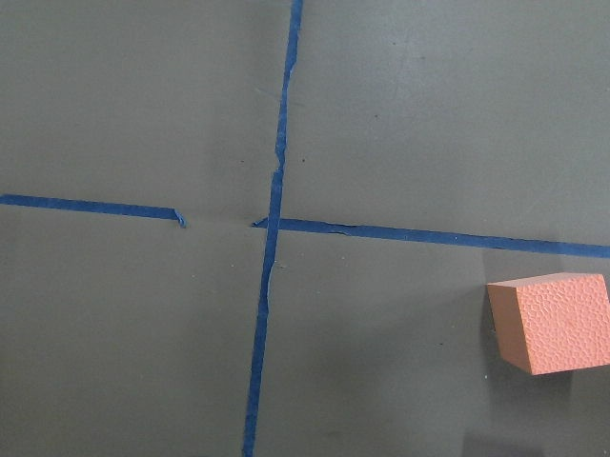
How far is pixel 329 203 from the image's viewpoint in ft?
1.248

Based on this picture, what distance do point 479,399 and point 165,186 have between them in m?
0.322

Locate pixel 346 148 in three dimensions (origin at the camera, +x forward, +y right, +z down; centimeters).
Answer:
(38.3, 3.5, -6.9)

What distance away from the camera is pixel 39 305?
0.396 meters

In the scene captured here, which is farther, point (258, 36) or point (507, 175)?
point (258, 36)

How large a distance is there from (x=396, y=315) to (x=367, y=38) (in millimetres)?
242

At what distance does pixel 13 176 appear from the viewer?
0.409 m

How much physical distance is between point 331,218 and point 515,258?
15.5 centimetres

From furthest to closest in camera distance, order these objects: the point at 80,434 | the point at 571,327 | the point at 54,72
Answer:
the point at 54,72, the point at 80,434, the point at 571,327

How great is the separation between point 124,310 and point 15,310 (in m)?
0.103

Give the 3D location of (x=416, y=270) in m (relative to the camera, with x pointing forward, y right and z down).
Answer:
(0.369, 0.092, 0.037)

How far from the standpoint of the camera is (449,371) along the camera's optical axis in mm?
360

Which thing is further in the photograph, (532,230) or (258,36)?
(258,36)

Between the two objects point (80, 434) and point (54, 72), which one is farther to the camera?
point (54, 72)

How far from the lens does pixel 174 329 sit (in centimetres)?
38.3

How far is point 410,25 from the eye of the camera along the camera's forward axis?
386 mm

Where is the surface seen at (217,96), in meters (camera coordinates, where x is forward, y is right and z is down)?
(0.397, -0.080, -0.118)

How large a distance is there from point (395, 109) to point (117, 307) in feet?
0.979

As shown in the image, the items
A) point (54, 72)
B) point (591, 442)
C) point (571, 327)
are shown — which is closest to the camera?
point (571, 327)

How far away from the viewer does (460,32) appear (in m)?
0.382

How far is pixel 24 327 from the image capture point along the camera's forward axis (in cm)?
39.6

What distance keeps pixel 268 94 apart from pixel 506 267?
0.251 meters

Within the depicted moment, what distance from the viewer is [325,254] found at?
0.377m
